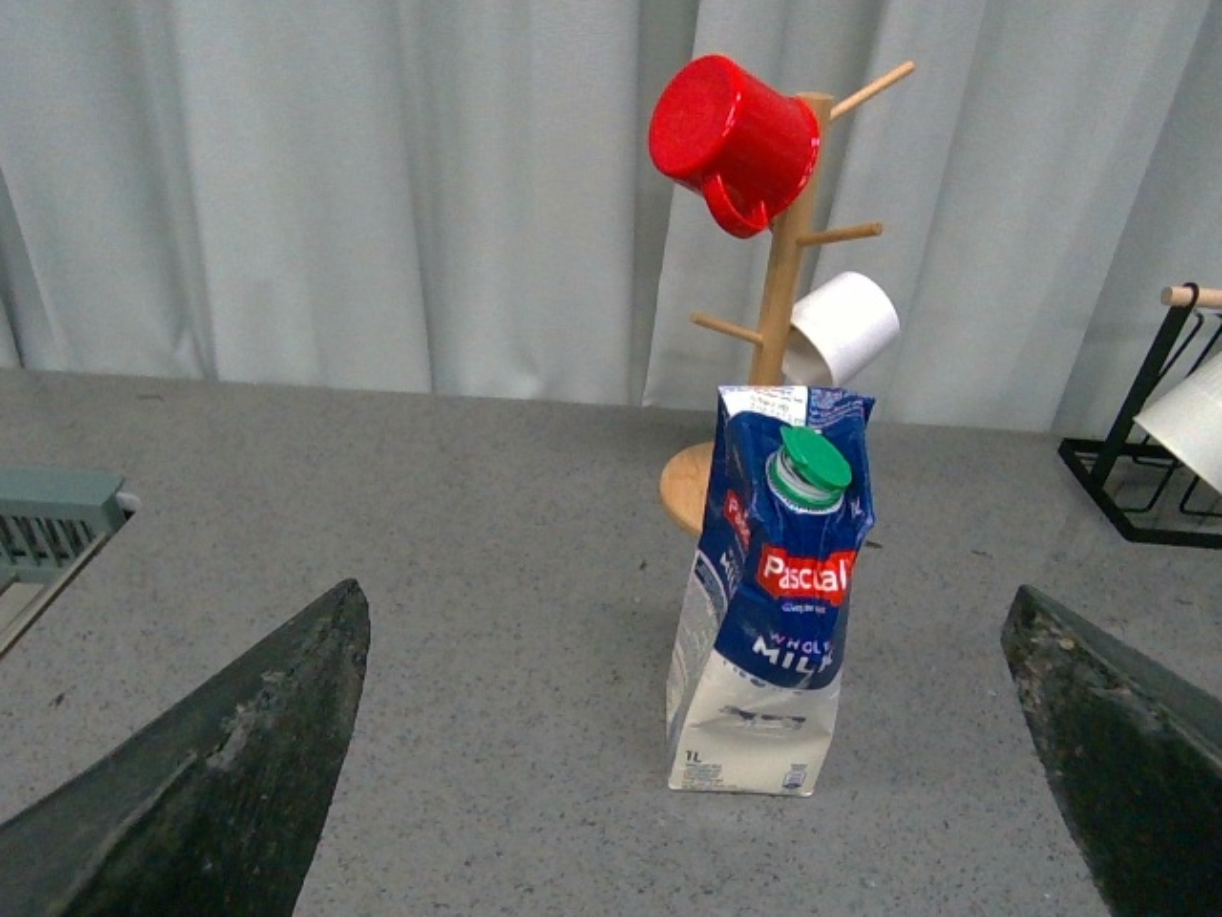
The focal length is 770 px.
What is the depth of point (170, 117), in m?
0.60
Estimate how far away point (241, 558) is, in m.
0.51
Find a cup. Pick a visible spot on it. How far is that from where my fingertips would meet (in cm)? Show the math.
Where the fingertips would meet: at (687, 609), depth ≈ 10.2 cm
Cup: at (736, 142), depth ≈ 39.1 cm
Ahead = object depth − fingertip depth = 39.1 − 10.2 = 28.9 cm
Right of the fingertips ≈ 5.5 cm
Down from the fingertips ≈ -18.7 cm
Distance = √(ahead² + right² + down²) = √(28.9² + 5.5² + (-18.7)²) = 34.9 cm
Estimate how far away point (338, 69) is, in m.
0.57
